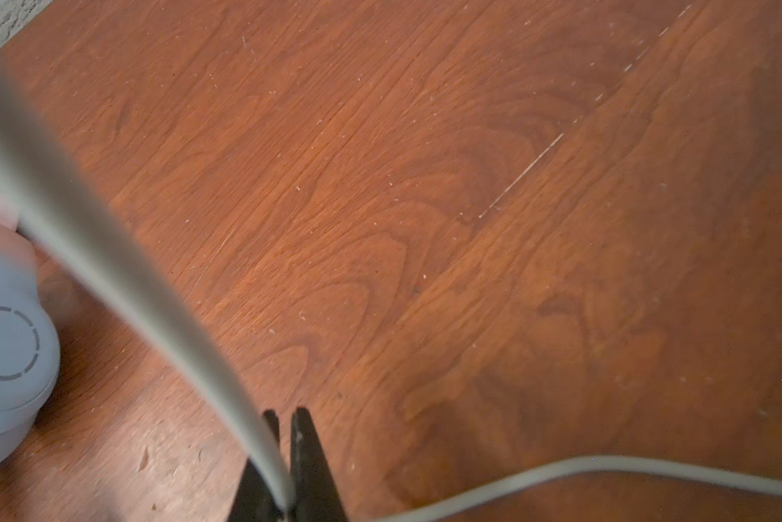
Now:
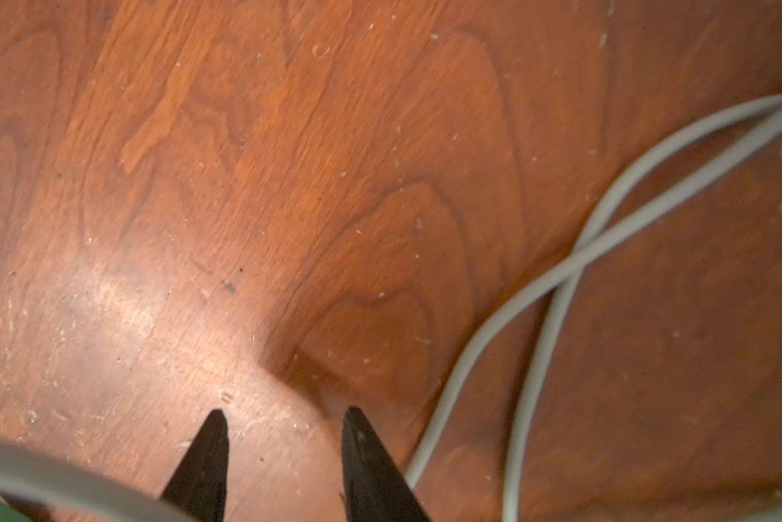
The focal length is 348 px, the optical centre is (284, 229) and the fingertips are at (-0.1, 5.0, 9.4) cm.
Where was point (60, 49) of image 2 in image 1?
[369, 300]
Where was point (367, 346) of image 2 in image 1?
out of view
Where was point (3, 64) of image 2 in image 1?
[319, 295]
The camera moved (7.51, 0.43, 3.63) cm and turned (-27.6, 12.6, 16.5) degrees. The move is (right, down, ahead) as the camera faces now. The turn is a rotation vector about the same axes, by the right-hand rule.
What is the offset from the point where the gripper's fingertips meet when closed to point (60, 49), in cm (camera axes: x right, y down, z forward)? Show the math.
In image 1: (369, 300)
Lens distortion: small
Corrected for the turn = (369, 300) rotated by (27.6, -12.6, -16.5) degrees = (284, 114)
Disparity in x = 284 − 60 = 224 px
Pixels from centre = 284 − 284 = 0 px
Depth = (focal length × move right − pixels from centre × move ahead) ÷ disparity = (348 × 7.51 − 0 × 3.63) ÷ 224 = (2613.48 − 0) ÷ 224 = 2613.48 ÷ 224 = 11.7 cm
Right of the camera ≈ -7.5 cm
Down from the camera ≈ -5.7 cm
Offset = (right, down, depth) − fingertips = (-7.5, -5.7, 11.7) − (-0.1, 5.0, 9.4) = (-7.4, -10.7, 2.3) cm
Is that point where the fingertips would close? no
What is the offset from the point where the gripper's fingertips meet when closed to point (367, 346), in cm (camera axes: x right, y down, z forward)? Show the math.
In image 1: out of view, so can't triangulate
Estimated depth ≈ 10.9 cm
Right of the camera ≈ 2.6 cm
Down from the camera ≈ 3.4 cm
Offset = (right, down, depth) − fingertips = (2.6, 3.4, 10.9) − (-0.1, 5.0, 9.4) = (2.7, -1.6, 1.5) cm
Is that point where the fingertips would close? no
